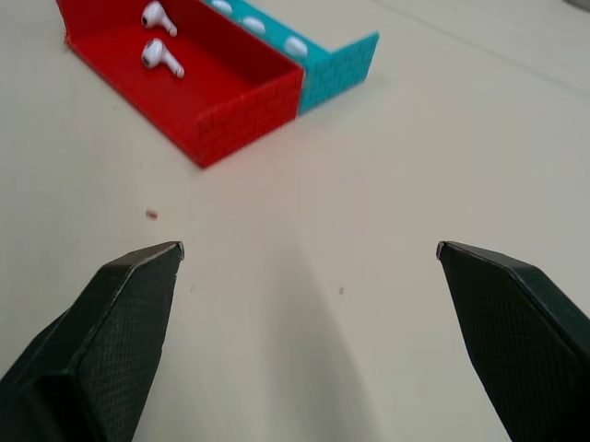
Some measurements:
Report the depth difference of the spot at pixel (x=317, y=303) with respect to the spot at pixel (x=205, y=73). -10.7 cm
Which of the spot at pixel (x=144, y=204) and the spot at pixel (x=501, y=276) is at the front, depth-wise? the spot at pixel (x=501, y=276)
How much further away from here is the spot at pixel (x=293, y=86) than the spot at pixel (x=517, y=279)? 15.7 cm
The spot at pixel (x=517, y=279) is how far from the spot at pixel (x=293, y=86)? 18.8 cm
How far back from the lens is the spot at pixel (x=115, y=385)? 6.2 cm
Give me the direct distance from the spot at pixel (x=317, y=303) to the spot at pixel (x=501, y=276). 9.9 cm
